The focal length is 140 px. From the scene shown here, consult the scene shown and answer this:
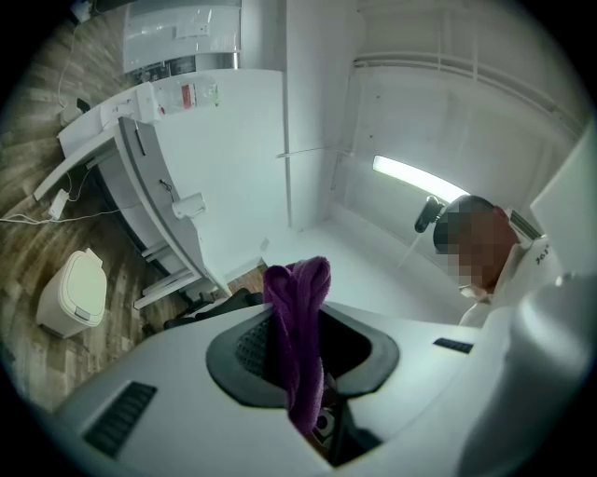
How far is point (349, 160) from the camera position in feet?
7.439

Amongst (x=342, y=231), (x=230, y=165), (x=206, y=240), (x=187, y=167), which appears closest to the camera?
(x=187, y=167)

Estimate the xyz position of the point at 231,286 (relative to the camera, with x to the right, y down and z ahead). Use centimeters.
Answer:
(-107.2, 83.6, 206.4)

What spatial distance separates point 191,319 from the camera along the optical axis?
2.978 feet

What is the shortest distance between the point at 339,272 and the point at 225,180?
2.015m

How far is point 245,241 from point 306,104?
2138mm

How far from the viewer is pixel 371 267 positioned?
2.143m

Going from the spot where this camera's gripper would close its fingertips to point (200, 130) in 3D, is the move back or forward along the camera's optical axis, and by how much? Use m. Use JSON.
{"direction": "forward", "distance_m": 0.894}

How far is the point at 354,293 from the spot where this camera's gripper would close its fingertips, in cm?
205.2

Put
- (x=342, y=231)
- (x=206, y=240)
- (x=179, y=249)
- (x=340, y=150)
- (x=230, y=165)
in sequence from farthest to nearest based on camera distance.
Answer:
(x=342, y=231)
(x=340, y=150)
(x=206, y=240)
(x=230, y=165)
(x=179, y=249)

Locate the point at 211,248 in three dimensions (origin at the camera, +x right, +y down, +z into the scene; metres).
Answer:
(-1.218, 0.193, 1.781)

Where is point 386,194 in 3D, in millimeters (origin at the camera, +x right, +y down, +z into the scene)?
(1414, -650, 2019)

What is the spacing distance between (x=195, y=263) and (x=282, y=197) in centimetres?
151.8

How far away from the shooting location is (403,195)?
180.4 cm

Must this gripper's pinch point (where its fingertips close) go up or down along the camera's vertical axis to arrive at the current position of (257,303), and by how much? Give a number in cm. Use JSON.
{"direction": "down", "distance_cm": 60.7}

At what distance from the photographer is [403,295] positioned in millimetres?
1731

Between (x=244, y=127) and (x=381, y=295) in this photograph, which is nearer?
(x=244, y=127)

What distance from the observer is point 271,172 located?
1.788 meters

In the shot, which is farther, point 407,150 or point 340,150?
point 340,150

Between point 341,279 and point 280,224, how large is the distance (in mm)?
1340

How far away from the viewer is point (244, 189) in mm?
1679

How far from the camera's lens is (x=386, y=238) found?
2181mm

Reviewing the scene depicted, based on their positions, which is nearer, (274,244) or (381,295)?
(381,295)

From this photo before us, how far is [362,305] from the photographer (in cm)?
170.5

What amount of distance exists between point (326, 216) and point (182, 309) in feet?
10.298

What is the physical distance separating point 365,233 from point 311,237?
1038mm

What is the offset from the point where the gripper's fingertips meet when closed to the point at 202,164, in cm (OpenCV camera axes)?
(-99.7, -77.8, 109.7)
